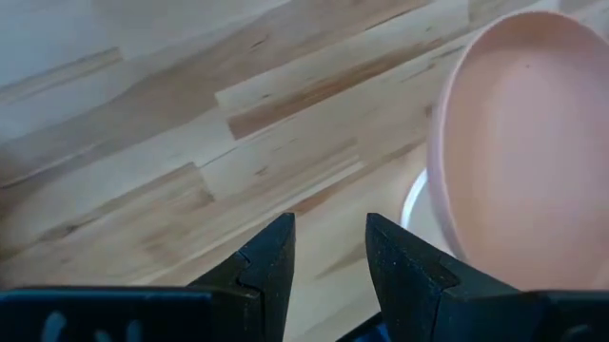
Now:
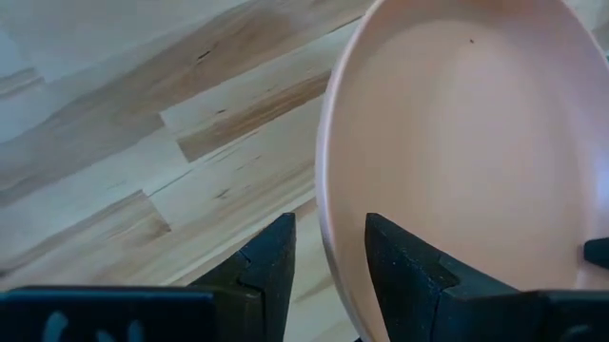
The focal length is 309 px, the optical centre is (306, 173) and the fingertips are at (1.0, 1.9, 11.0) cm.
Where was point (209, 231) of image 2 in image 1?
[247, 204]
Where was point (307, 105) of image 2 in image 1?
[344, 94]
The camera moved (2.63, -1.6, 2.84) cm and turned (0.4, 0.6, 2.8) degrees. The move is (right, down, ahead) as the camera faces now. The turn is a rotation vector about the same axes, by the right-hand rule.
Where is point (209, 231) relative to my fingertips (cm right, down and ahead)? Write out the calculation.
Same point in image 1: (247, 204)
Lens distortion: small
Corrected for the turn = (247, 204) rotated by (-0.4, -0.6, -2.8) degrees = (245, 209)
Disparity in x = 245 − 209 = 36 px
Pixels from centre = 245 − 306 = -61 px
Depth = (focal length × move right − pixels from centre × move ahead) ÷ disparity = (309 × 2.63 − (-61) × 2.84) ÷ 36 = (812.67 − (-173.24)) ÷ 36 = 985.91 ÷ 36 = 27.4 cm
Right of the camera = (x − centre x) × depth ÷ focal length = (209 − 306) × 27.4 ÷ 309 = -8.6 cm
Down from the camera = (y − centre y) × depth ÷ focal length = (231 − 173) × 27.4 ÷ 309 = 5.1 cm
From the fingertips = (right, down, depth) − fingertips = (-8.6, 5.1, 27.4) − (1.0, 1.9, 11.0) = (-9.6, 3.2, 16.4) cm
Would the fingertips close on that exact spot? no
